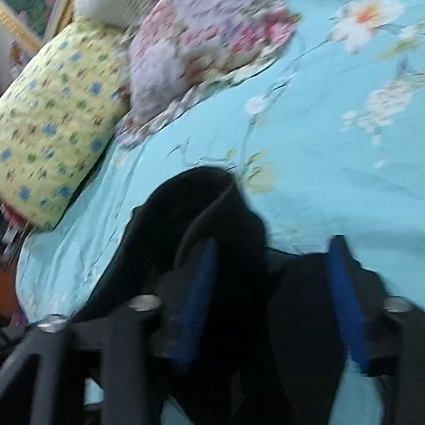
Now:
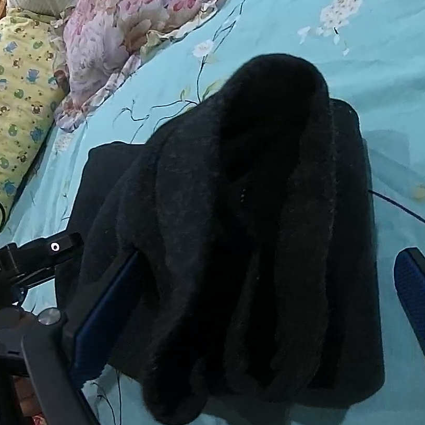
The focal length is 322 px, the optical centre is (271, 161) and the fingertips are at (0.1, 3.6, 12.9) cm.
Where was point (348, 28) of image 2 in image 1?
[390, 131]
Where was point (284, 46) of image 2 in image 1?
[327, 131]
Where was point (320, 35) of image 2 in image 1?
[363, 129]
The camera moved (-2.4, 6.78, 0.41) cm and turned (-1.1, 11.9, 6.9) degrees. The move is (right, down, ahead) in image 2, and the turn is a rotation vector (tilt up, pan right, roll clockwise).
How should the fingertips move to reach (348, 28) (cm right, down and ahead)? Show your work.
Same point in image 1: (390, 131)
Lens distortion: too large to triangulate
Depth by eye ≈ 22.3 cm
Right of the camera ≈ 5.8 cm
Down from the camera ≈ -10.0 cm
Offset = (right, down, depth) - fingertips = (5.8, -10.0, 22.3) - (0.1, 3.6, 12.9) = (5.7, -13.6, 9.4) cm
If I closed now, would that point be between the fingertips? no
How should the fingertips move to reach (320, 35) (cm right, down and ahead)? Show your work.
Same point in image 1: (363, 129)
Lens distortion: too large to triangulate
Depth by eye ≈ 24.4 cm
Right of the camera ≈ 4.0 cm
Down from the camera ≈ -10.1 cm
Offset = (right, down, depth) - fingertips = (4.0, -10.1, 24.4) - (0.1, 3.6, 12.9) = (3.9, -13.7, 11.5) cm
If I closed now, would that point be between the fingertips? no
